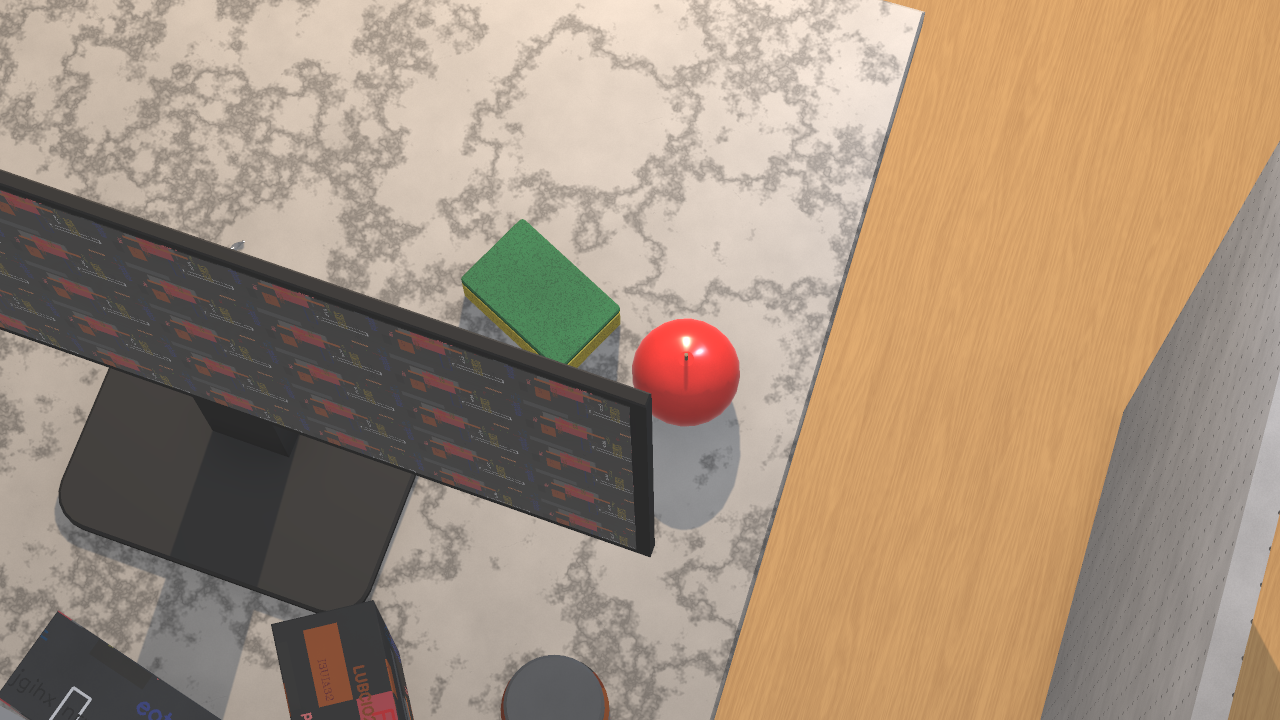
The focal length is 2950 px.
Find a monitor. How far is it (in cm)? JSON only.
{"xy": [305, 379], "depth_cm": 166.8}
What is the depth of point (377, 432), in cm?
173.4
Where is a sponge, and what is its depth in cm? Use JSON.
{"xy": [540, 297], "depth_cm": 195.8}
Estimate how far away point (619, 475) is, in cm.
161.7
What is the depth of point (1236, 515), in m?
1.728
